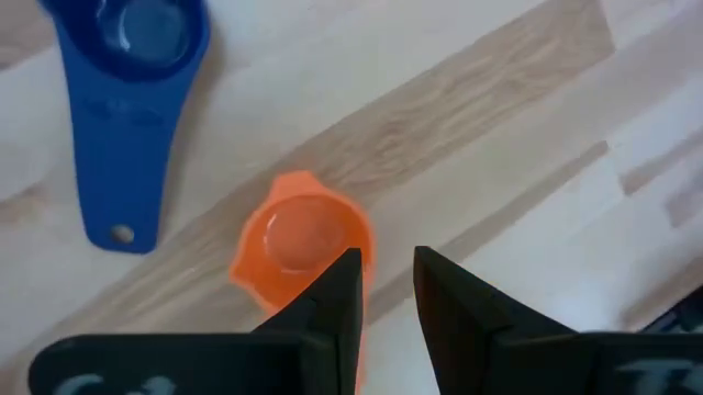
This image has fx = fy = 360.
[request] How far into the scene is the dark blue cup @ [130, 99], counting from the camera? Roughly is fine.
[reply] 14 cm
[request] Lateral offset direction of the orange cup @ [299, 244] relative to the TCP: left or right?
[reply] Left
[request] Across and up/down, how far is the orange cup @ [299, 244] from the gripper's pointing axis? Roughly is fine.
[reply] Left 4 cm; down 3 cm
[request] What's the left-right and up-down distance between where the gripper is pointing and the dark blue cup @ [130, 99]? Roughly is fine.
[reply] Left 10 cm; up 5 cm
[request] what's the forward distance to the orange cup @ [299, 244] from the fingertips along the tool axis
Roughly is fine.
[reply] 7 cm
